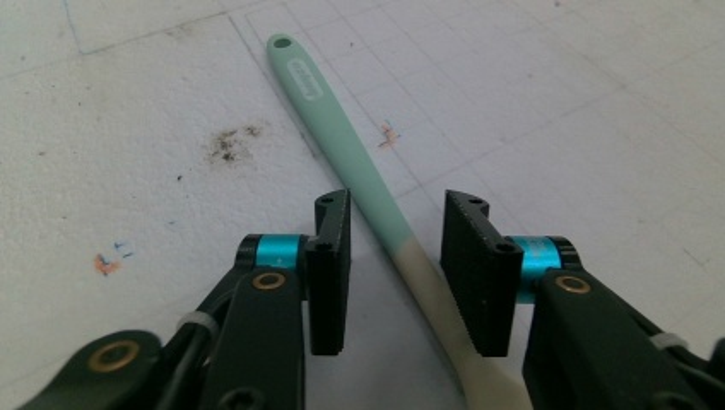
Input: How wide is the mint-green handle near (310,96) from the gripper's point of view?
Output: 1.3 centimetres
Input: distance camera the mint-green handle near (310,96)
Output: 13.8 centimetres
